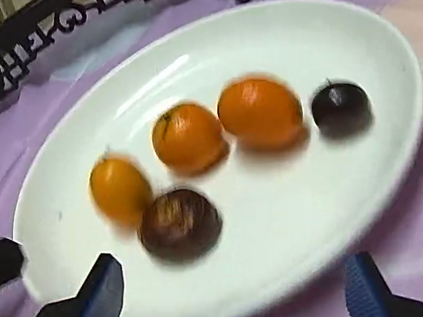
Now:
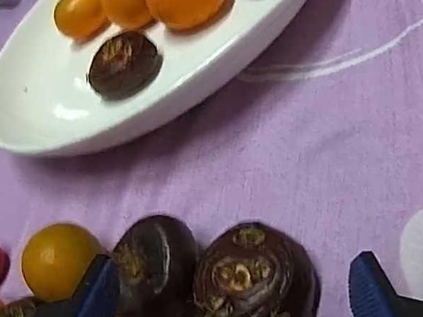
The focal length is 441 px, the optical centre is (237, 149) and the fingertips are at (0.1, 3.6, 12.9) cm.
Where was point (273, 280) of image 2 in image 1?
out of view
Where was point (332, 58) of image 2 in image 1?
[410, 253]
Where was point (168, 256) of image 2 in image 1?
out of view
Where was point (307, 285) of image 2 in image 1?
out of view
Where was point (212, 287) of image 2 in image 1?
out of view
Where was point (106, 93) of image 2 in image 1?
[158, 256]
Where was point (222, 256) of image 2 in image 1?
out of view
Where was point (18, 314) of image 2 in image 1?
out of view
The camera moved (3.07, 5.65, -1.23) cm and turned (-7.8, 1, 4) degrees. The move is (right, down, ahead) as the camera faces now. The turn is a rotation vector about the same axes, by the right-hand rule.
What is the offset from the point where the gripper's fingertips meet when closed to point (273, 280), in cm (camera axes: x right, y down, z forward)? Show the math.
Same point in image 1: out of view, so can't triangulate
Depth by eye ≈ 12.3 cm
Right of the camera = (x − centre x) × depth / focal length = (273 − 237) × 12.3 / 441 = 1.0 cm
Down from the camera = (y − centre y) × depth / focal length = (280 − 149) × 12.3 / 441 = 3.7 cm
Offset = (right, down, depth) − fingertips = (1.0, 3.7, 12.3) − (0.1, 3.6, 12.9) = (0.9, 0.1, -0.6) cm
Between the fingers? yes
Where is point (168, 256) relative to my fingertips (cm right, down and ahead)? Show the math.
Same point in image 1: out of view, so can't triangulate
Depth by eye ≈ 13.9 cm
Right of the camera = (x − centre x) × depth / focal length = (168 − 237) × 13.9 / 441 = -2.2 cm
Down from the camera = (y − centre y) × depth / focal length = (256 − 149) × 13.9 / 441 = 3.4 cm
Offset = (right, down, depth) − fingertips = (-2.2, 3.4, 13.9) − (0.1, 3.6, 12.9) = (-2.3, -0.2, 1.0) cm
Between the fingers? maybe
